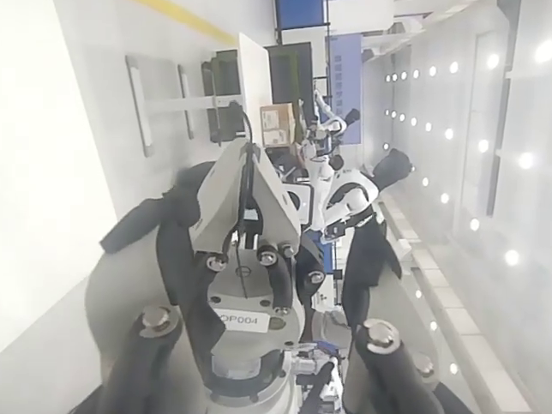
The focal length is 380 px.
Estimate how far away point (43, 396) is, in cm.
130.3
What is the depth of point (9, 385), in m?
1.169
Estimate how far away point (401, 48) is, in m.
6.854
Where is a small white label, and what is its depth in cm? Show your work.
Location: (243, 321)
Edges: (219, 317), (269, 325)
Apparent size = sqrt((269 - 219)**2 + (325 - 317)**2) = 51 px
Actual size ~ 2.7 cm
Depth = focal length * actual size / apparent size = 380 * 2.7 / 51 = 20.1 cm
